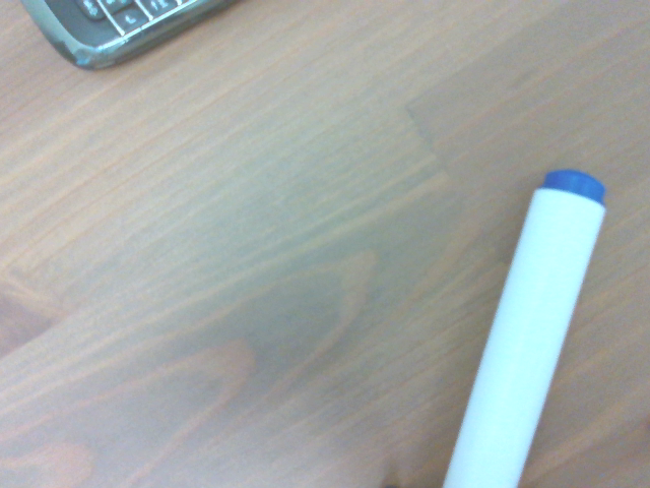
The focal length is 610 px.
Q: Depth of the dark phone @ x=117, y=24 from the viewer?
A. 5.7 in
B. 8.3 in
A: A
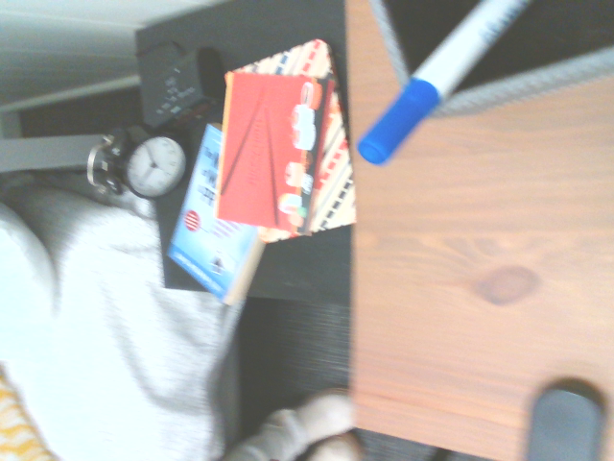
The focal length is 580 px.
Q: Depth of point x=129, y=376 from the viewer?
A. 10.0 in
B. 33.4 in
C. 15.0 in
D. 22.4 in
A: B
